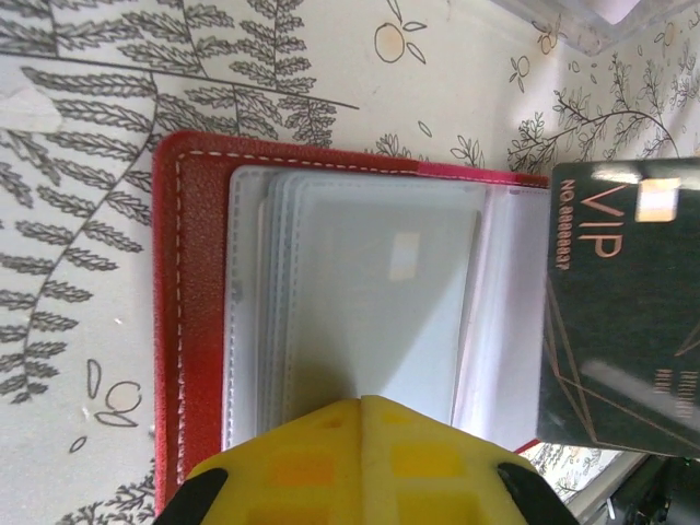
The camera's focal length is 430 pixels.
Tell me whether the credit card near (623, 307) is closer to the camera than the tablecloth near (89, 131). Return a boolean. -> false
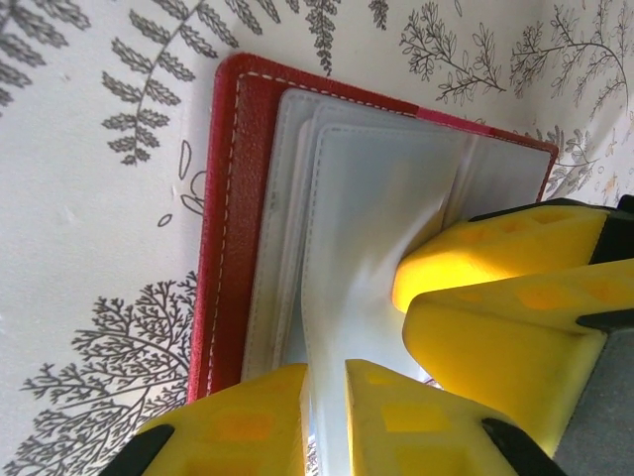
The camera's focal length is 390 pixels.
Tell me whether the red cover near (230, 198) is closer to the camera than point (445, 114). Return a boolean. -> true
